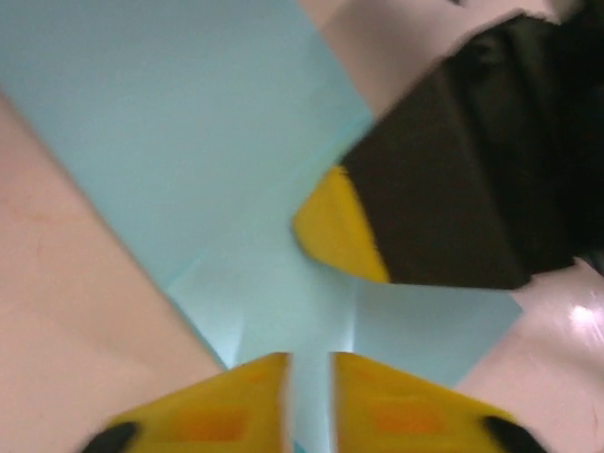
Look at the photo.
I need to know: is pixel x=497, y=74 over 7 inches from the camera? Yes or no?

no

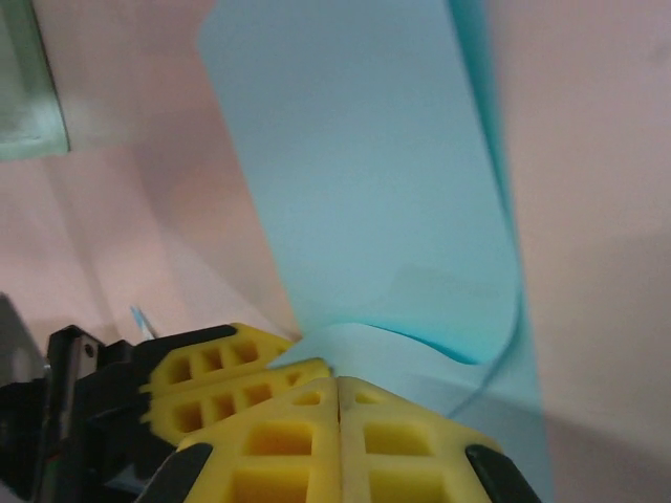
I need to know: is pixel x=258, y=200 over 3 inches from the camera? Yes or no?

yes

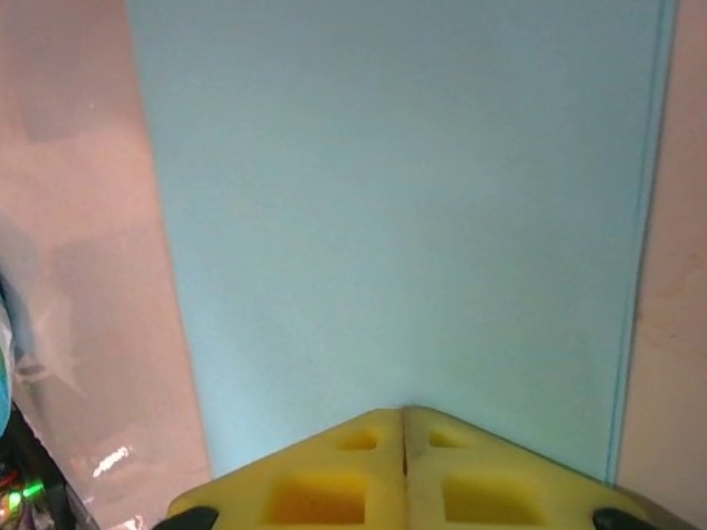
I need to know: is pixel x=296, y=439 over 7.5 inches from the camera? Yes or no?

no

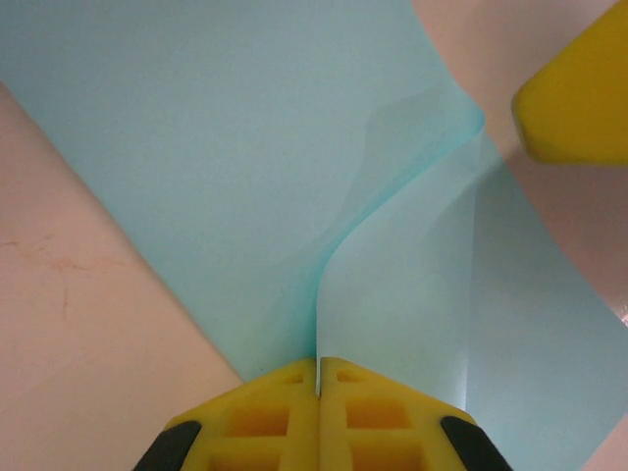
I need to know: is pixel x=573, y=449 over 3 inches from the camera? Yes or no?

yes

